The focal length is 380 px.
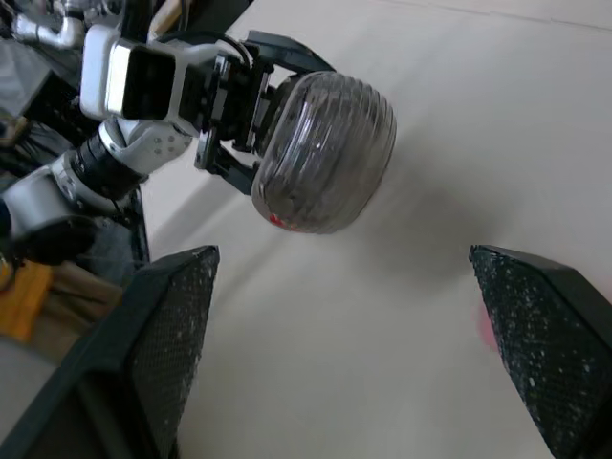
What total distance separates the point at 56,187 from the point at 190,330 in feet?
1.041

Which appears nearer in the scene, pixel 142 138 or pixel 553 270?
pixel 553 270

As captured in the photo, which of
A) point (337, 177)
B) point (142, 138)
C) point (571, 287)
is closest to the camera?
point (571, 287)

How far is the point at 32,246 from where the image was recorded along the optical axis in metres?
0.320

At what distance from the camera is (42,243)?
32.0cm

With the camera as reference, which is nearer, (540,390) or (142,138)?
(540,390)

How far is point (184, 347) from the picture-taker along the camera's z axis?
7.6cm

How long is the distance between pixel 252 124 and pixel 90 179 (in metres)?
0.176

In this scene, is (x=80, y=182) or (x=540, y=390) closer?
(x=540, y=390)

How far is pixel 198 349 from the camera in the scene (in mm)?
86

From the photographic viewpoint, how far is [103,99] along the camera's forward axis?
0.188m

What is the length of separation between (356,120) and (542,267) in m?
0.091

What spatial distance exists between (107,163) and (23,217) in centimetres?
8.9

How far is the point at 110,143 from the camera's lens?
0.298 m

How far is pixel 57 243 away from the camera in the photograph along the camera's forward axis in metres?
0.326

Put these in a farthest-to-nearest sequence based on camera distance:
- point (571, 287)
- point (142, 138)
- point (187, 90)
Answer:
point (142, 138)
point (187, 90)
point (571, 287)

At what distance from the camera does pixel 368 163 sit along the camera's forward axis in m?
0.150

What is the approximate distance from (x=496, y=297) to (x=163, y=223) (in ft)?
1.456

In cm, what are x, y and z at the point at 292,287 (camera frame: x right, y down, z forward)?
(-1.0, 3.8, 25.1)

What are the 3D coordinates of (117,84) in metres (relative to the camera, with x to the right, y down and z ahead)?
(-0.094, -0.072, 0.184)

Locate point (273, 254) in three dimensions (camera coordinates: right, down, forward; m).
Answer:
(-0.026, 0.018, 0.285)

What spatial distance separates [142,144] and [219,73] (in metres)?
0.119

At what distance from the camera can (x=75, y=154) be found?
324 millimetres
